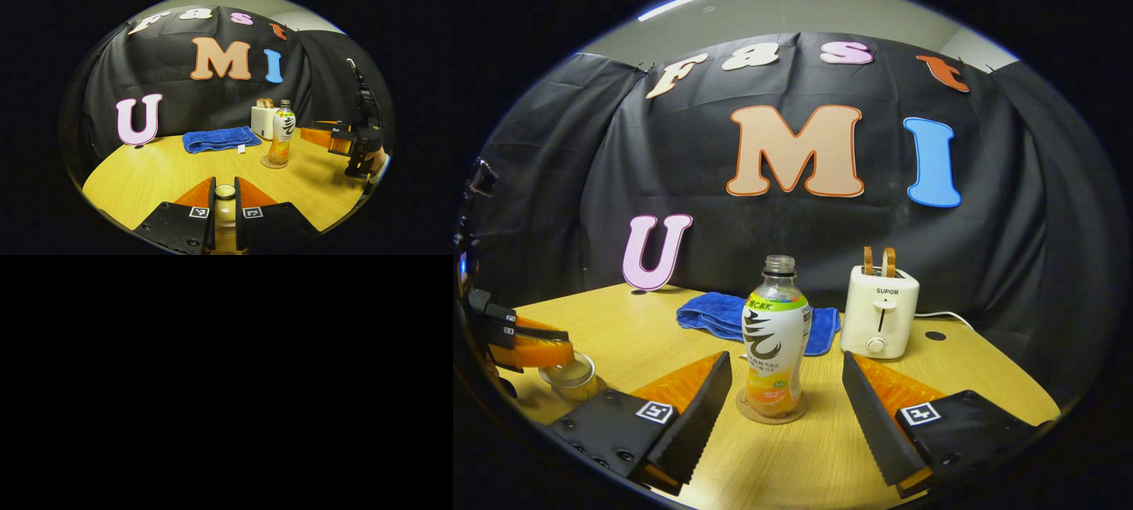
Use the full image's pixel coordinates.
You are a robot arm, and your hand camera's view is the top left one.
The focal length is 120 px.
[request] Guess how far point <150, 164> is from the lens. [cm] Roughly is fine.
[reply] 31 cm
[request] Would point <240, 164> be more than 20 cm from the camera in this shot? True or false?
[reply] true
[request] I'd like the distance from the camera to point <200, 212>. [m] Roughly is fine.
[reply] 0.07 m
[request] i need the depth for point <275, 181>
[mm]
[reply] 238 mm
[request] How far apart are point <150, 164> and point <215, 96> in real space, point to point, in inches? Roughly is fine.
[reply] 20 in
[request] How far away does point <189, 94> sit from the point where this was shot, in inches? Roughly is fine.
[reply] 23 in
